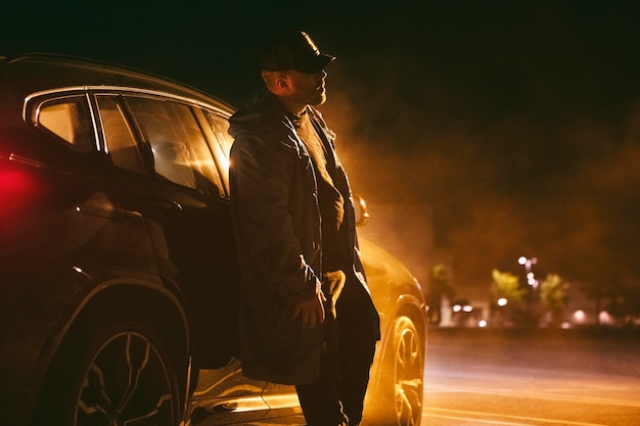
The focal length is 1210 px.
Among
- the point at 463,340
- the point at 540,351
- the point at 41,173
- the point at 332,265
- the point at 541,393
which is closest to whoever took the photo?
the point at 41,173

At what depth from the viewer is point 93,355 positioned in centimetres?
418

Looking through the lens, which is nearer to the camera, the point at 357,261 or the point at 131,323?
the point at 131,323

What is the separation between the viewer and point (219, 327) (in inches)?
191

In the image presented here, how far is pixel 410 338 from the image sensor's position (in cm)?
684

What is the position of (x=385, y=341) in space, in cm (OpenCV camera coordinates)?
(35, 69, 645)

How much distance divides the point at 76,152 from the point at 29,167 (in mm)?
350

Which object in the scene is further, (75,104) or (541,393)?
(541,393)

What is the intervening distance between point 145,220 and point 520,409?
230 inches

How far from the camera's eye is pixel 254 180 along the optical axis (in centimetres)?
471

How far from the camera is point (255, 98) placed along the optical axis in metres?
5.02

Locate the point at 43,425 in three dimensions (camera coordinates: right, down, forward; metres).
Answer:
(-0.93, 0.71, 4.04)

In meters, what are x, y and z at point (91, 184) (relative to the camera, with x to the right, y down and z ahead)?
(-0.81, -0.10, 4.29)

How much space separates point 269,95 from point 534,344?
18384 millimetres

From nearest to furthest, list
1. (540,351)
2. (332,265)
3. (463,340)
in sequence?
(332,265) → (540,351) → (463,340)

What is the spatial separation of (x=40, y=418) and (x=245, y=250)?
112 centimetres

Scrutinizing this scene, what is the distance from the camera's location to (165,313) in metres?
4.57

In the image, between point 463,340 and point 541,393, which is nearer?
point 541,393

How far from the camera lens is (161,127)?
523cm

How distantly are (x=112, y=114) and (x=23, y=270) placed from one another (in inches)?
45.9

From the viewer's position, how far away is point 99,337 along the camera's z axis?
4.21 m

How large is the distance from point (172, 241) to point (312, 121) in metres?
1.01

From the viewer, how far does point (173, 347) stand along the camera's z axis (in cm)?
464
